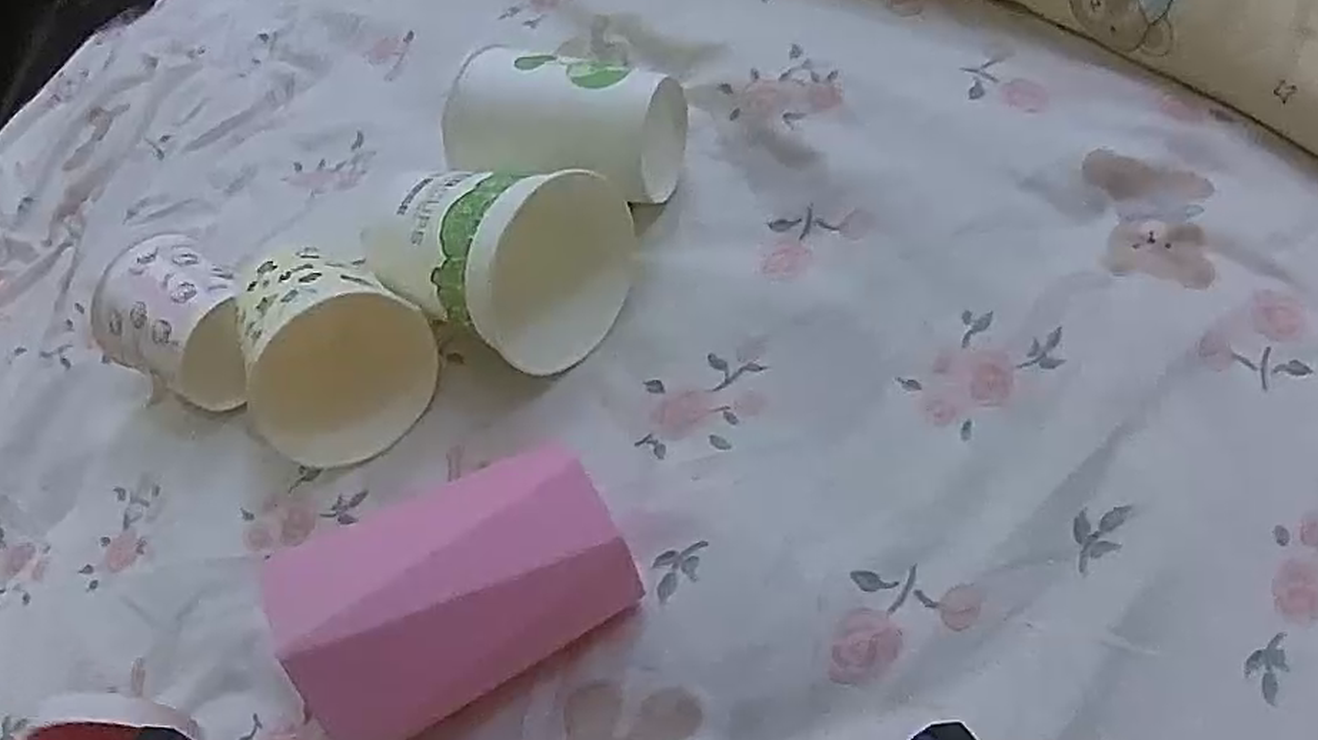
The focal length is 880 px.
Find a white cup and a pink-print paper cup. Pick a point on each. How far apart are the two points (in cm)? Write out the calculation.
White cup: at (528, 263), depth ≈ 28.3 cm
Pink-print paper cup: at (162, 315), depth ≈ 32.9 cm
Gap in the image plane ≈ 15.1 cm
Depth gap = 32.9 - 28.3 = 4.6 cm
Total distance = √(gap in the image plane² + depth gap²) = √(15.1² + 4.6²) = 15.8 cm
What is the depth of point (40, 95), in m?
0.61
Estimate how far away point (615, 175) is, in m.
0.31
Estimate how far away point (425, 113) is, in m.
0.43
